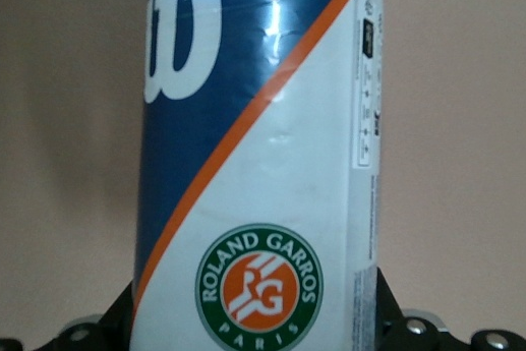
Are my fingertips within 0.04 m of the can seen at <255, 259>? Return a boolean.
False
